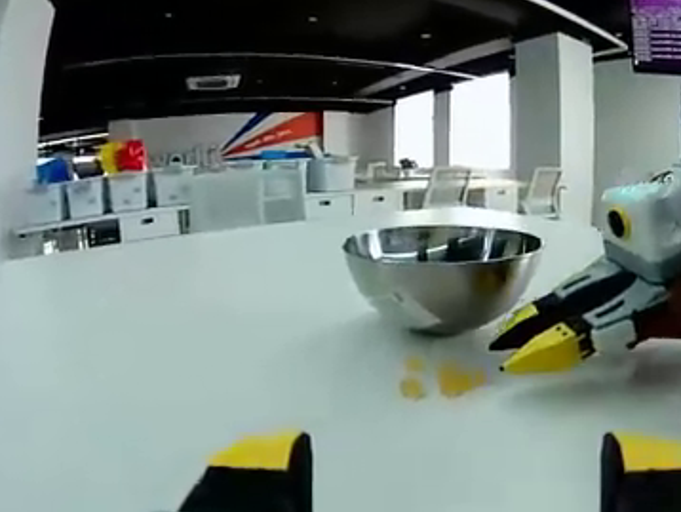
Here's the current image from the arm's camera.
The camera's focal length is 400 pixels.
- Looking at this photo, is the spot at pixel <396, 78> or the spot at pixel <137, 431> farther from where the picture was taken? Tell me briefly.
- It's the spot at pixel <396, 78>.
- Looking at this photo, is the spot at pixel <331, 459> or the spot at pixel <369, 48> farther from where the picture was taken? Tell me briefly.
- It's the spot at pixel <369, 48>.
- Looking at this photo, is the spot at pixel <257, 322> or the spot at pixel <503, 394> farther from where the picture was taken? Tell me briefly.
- It's the spot at pixel <257, 322>.
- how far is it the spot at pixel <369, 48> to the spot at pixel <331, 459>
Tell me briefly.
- ~5730 millimeters
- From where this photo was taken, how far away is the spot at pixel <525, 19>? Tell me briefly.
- I'd say 3664 millimeters.
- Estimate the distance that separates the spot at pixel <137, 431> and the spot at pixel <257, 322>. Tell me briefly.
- 222 millimeters
